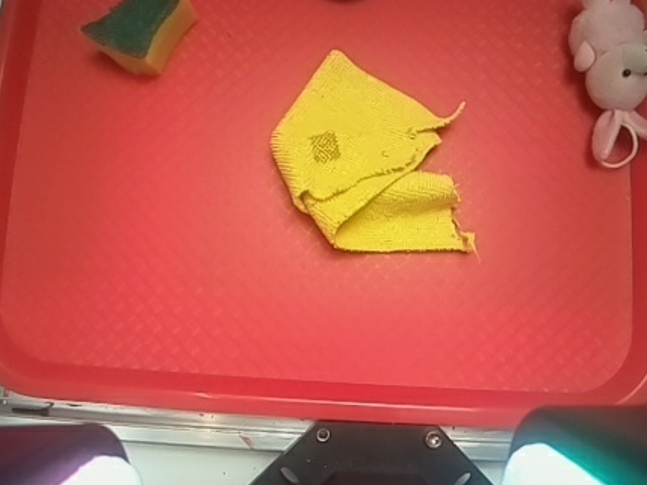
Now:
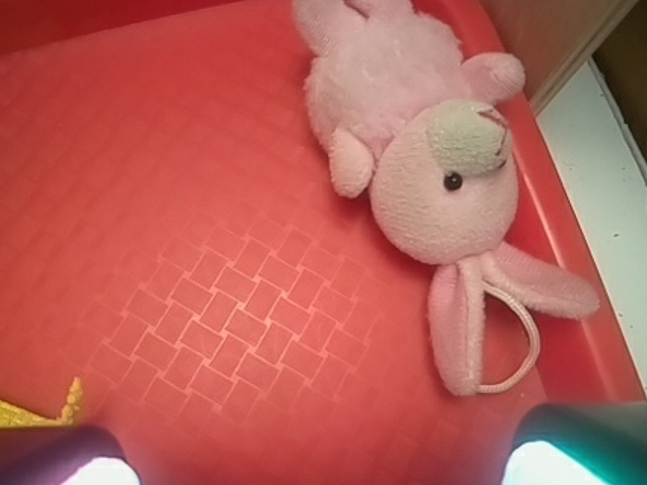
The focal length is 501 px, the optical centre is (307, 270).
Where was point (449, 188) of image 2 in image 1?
[624, 75]
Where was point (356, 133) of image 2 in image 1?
[591, 45]
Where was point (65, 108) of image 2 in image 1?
out of view
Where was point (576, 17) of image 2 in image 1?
out of view
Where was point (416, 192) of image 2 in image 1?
[610, 73]
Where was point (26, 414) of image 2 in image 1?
[429, 115]
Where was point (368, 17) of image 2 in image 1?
[611, 0]
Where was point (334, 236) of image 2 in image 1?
[562, 88]
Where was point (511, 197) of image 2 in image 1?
[646, 89]
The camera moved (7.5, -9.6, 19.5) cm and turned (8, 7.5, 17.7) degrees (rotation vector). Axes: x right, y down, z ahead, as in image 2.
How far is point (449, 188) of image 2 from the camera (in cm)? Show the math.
Match in image 1: (624, 75)
Lens distortion: too large to triangulate
Depth ≈ 11.1 cm
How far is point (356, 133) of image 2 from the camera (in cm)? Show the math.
Match in image 1: (591, 45)
Lens distortion: too large to triangulate
Depth ≈ 12.1 cm
